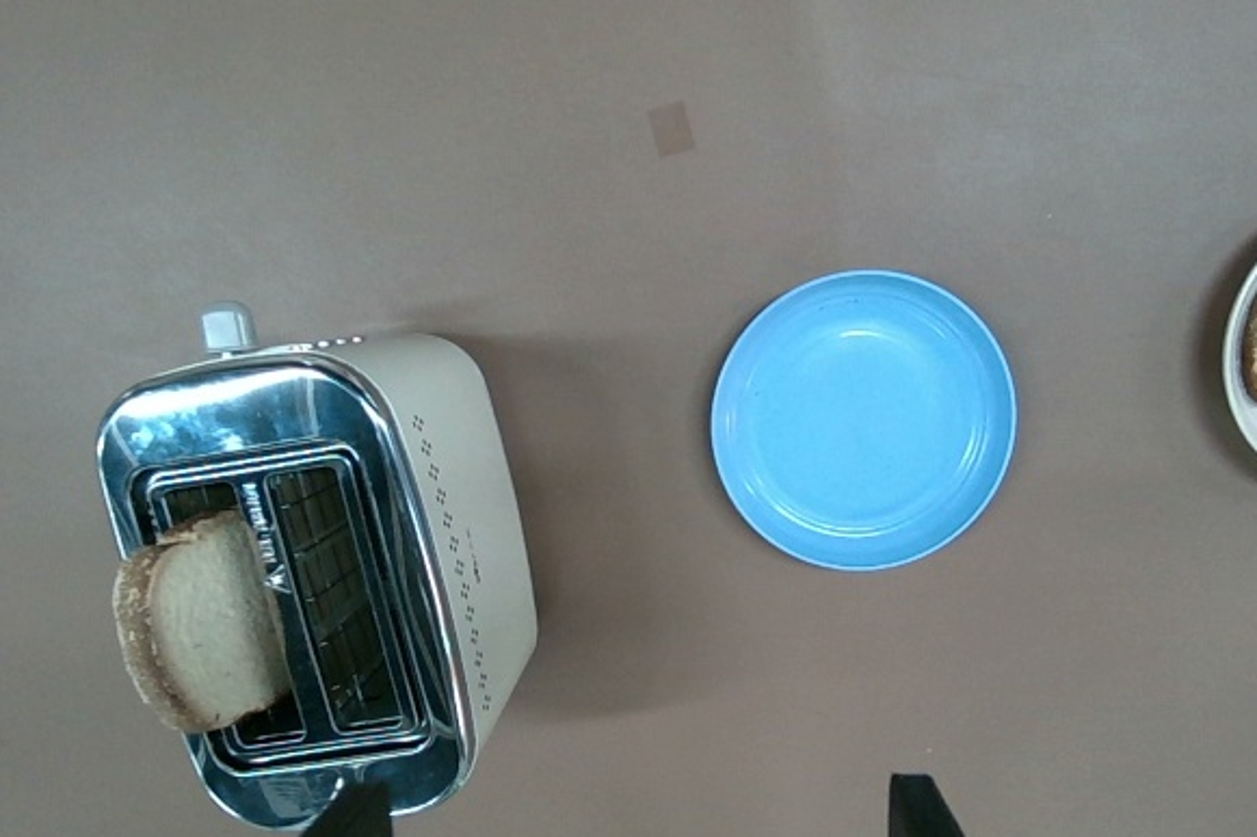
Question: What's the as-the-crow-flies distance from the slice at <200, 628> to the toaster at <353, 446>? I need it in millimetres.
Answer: roughly 112 millimetres

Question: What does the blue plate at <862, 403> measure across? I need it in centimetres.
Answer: It's about 19.8 centimetres across.

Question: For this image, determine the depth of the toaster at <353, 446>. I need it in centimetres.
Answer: I'd say 39.5 centimetres.

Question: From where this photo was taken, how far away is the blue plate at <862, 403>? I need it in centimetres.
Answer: About 56.1 centimetres.

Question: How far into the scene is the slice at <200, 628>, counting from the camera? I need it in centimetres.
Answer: The depth is 39.2 centimetres.

